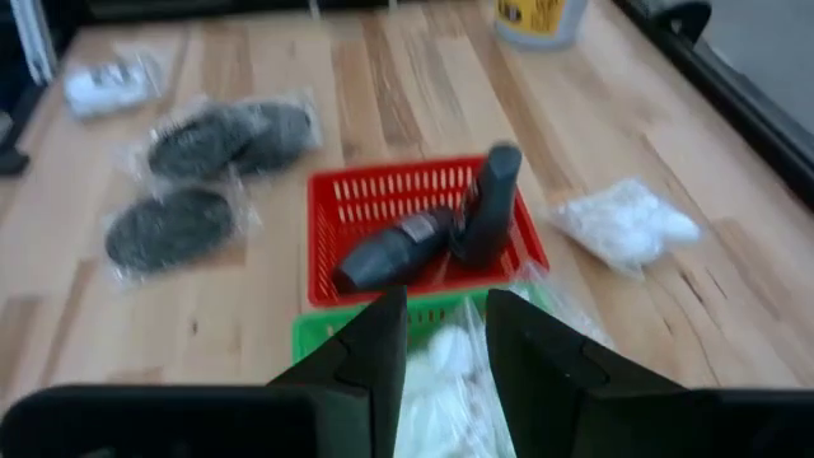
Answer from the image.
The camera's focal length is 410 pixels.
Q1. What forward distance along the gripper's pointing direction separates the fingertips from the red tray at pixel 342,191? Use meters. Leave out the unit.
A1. 0.219

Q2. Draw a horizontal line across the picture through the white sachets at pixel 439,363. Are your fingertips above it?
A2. Yes.

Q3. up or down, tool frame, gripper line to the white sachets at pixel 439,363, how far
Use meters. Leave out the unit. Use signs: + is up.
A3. -0.094

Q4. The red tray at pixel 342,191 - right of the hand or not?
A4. No.

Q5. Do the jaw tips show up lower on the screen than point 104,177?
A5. Yes.

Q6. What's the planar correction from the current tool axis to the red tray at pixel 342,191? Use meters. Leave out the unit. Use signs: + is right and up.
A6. -0.062, -0.029

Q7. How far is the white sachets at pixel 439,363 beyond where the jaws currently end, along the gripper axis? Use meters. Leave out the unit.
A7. 0.093

